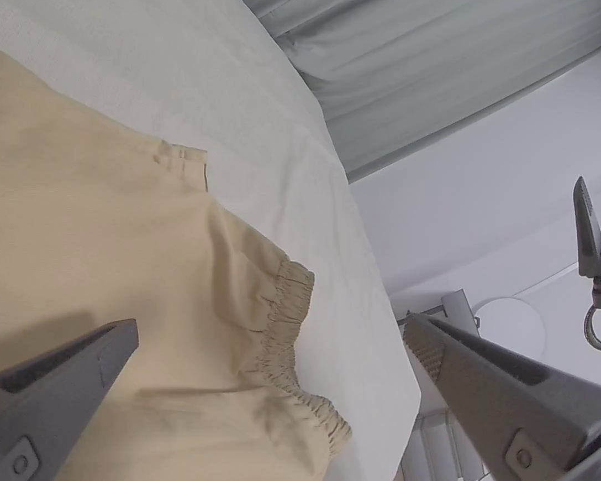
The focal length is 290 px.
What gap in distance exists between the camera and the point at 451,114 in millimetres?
1681

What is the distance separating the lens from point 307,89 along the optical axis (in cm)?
126.2

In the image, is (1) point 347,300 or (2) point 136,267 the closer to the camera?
(2) point 136,267

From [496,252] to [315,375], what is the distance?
2.036m

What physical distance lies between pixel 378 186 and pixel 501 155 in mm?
911

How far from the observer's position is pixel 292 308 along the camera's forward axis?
0.754 ft

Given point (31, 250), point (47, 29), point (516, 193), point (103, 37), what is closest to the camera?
point (31, 250)

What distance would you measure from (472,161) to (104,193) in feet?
7.162

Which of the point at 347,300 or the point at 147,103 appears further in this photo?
the point at 347,300

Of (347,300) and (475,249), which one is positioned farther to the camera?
(475,249)

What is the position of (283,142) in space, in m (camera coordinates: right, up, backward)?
(-0.030, 0.185, -0.526)

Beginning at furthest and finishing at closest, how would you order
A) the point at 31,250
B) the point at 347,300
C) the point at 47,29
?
the point at 347,300 > the point at 47,29 > the point at 31,250

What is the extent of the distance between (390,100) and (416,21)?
49.5 cm

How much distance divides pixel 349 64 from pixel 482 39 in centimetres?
80.0

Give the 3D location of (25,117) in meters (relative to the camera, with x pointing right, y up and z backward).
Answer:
(-0.123, 0.049, -0.085)

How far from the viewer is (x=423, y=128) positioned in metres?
1.757

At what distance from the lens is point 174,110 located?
9.37 inches

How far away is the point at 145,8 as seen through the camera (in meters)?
0.231

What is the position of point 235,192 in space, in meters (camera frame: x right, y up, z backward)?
(-0.068, 0.049, -0.295)

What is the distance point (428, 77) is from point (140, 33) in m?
1.620

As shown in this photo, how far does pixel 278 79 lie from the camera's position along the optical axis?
749 millimetres

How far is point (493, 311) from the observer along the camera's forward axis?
2147 millimetres

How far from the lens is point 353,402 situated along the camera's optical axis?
0.396m
